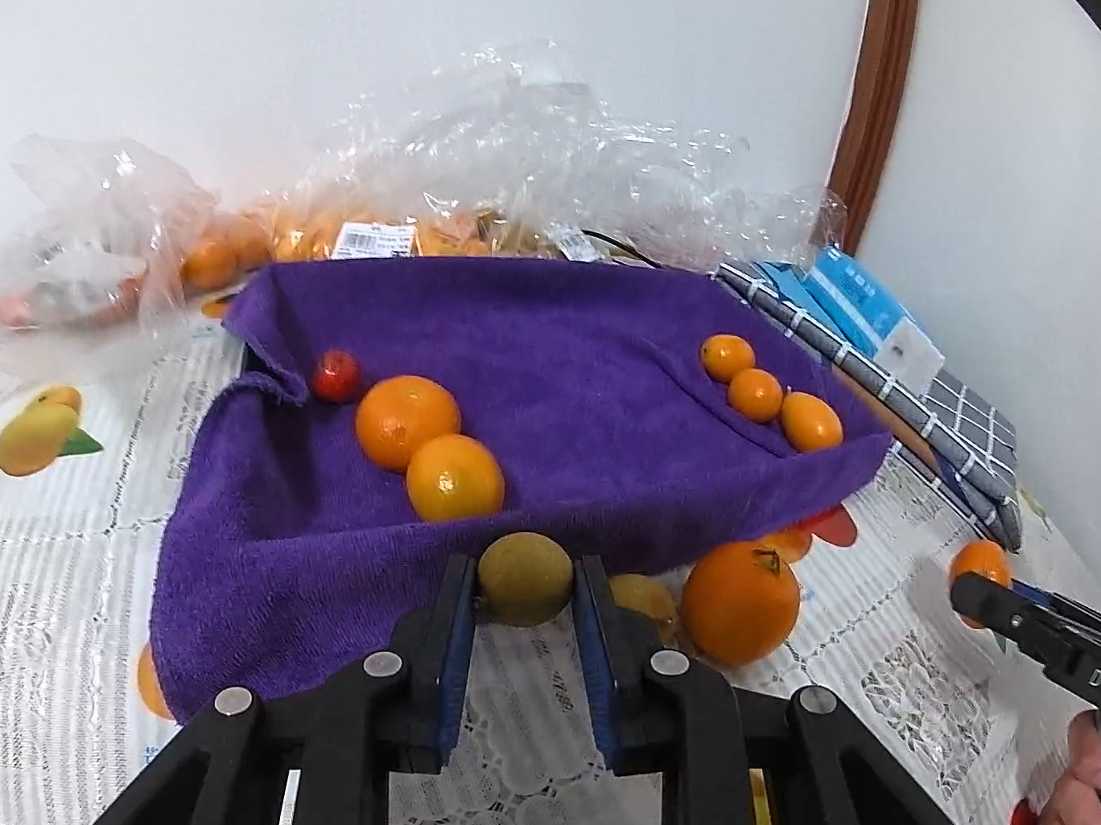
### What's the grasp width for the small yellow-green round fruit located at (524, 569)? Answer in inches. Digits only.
0.9

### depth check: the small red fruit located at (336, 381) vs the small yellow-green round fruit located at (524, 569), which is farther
small red fruit

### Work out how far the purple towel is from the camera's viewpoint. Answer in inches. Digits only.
4.6

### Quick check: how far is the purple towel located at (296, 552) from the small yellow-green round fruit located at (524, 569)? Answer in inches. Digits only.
2.3

